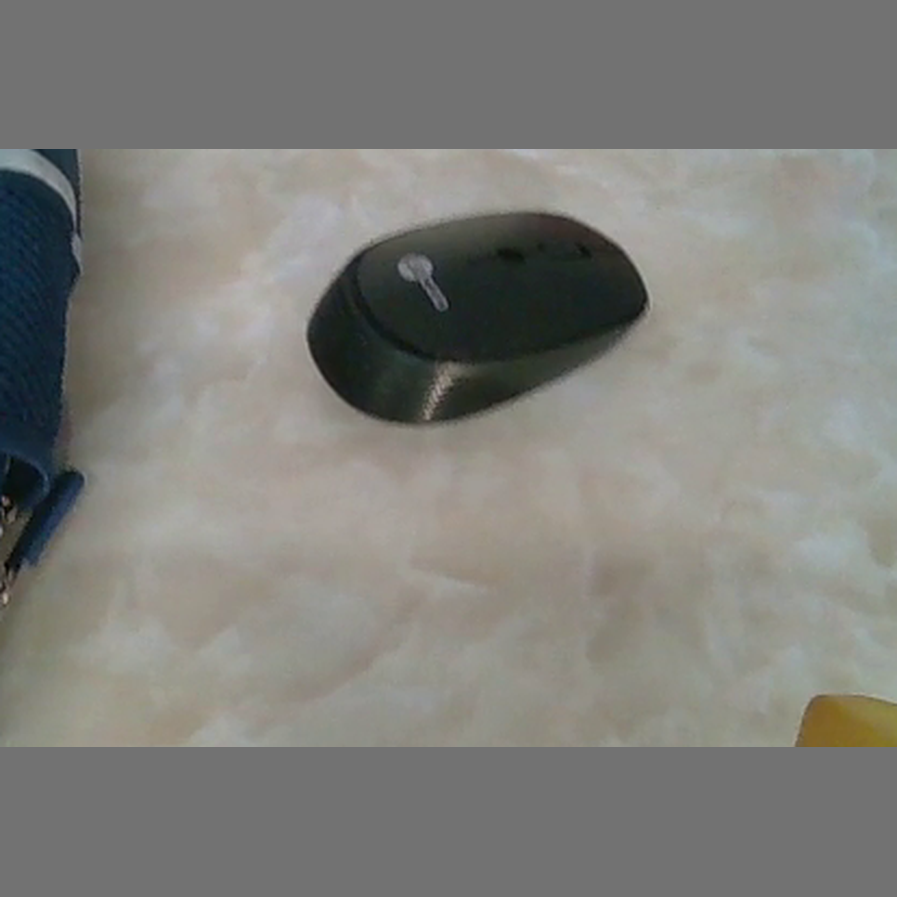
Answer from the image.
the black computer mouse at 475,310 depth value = 8.8 inches
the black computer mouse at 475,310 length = 3.8 inches
